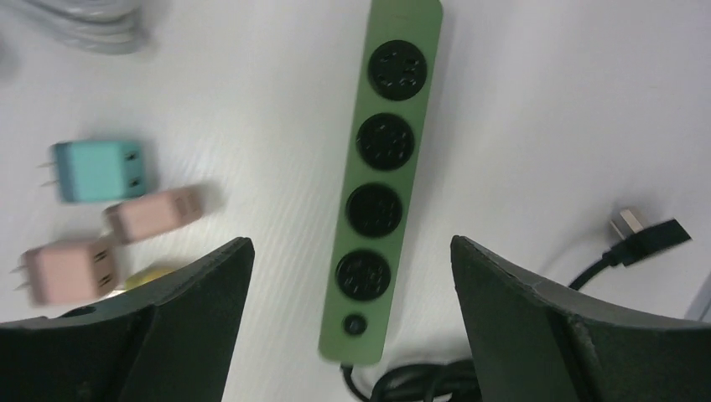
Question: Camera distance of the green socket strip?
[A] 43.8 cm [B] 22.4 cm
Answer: [B]

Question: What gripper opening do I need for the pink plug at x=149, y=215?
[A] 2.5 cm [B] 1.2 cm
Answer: [A]

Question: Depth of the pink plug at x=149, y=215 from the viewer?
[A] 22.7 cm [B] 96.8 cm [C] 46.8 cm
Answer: [A]

